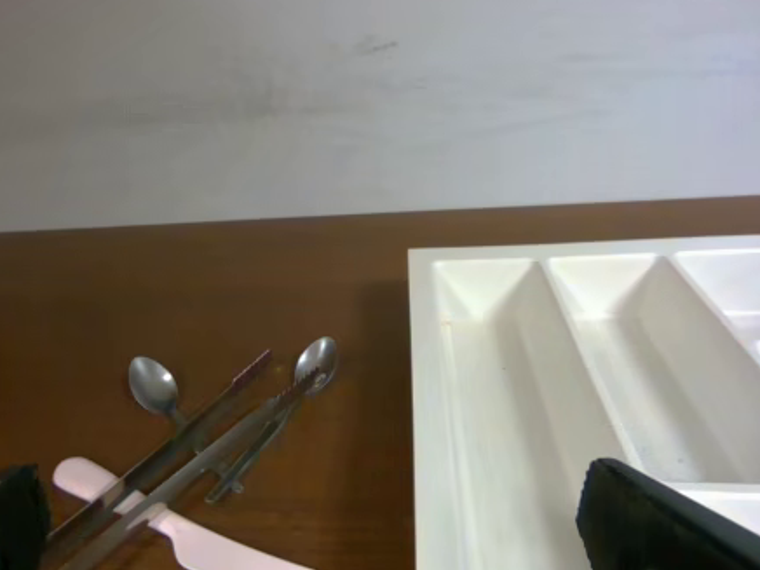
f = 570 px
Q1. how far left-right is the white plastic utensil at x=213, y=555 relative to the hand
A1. left 5.0 cm

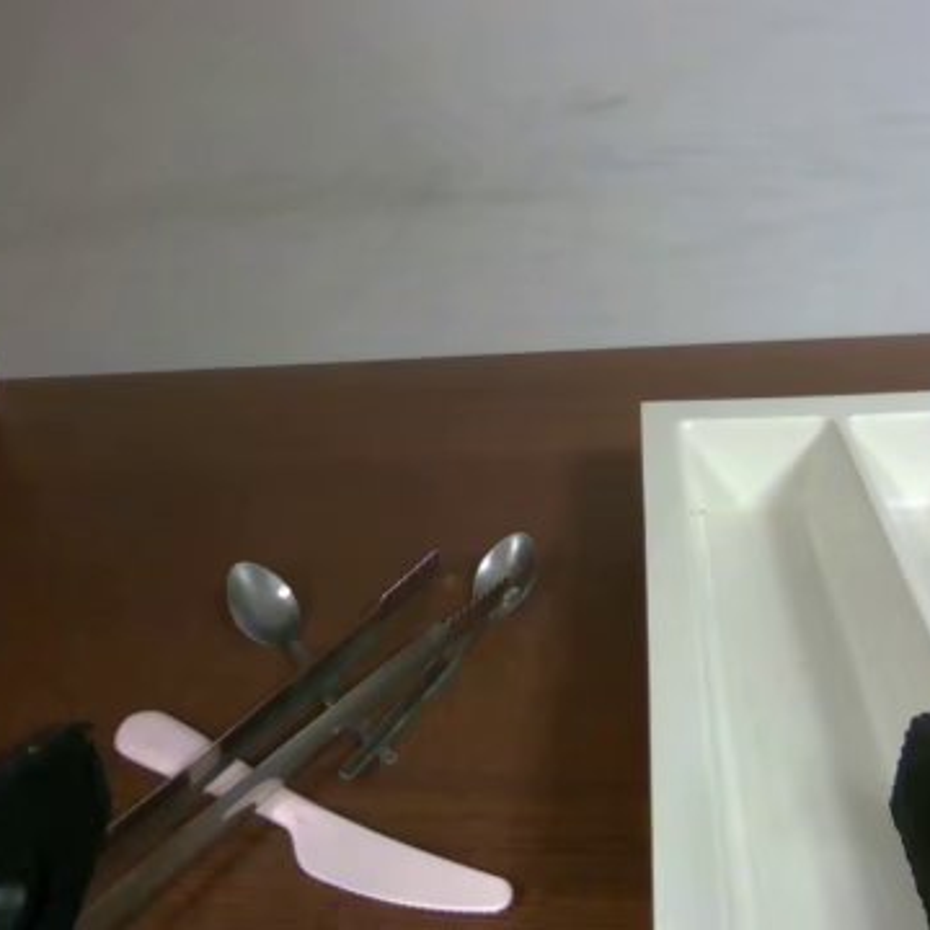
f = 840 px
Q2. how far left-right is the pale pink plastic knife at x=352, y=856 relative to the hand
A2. left 5.0 cm

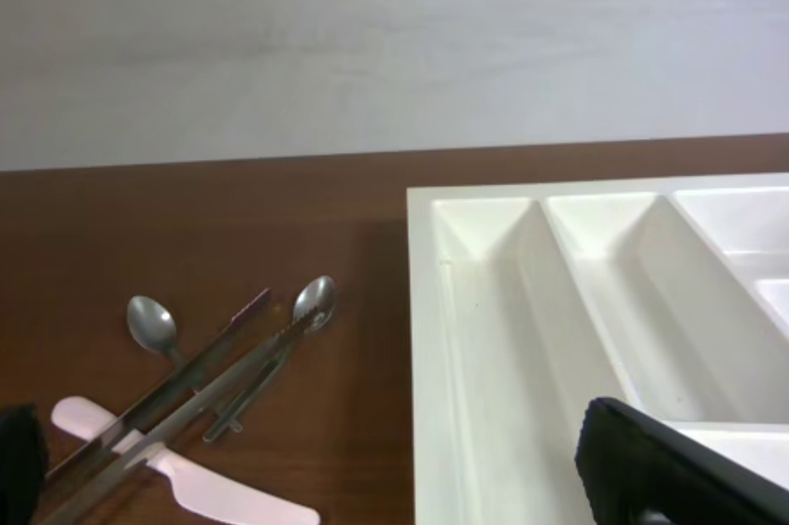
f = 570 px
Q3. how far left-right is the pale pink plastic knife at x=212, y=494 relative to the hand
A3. left 5.1 cm

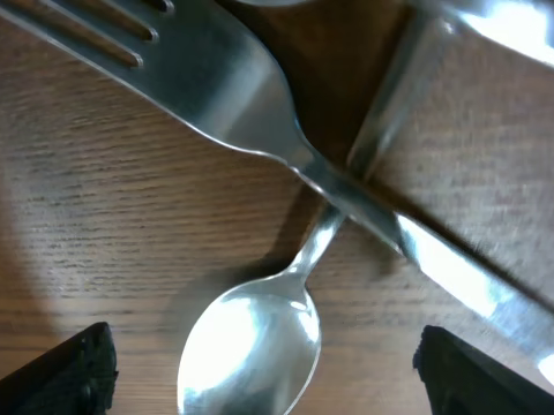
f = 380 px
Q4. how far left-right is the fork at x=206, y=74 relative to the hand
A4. left 1.3 cm

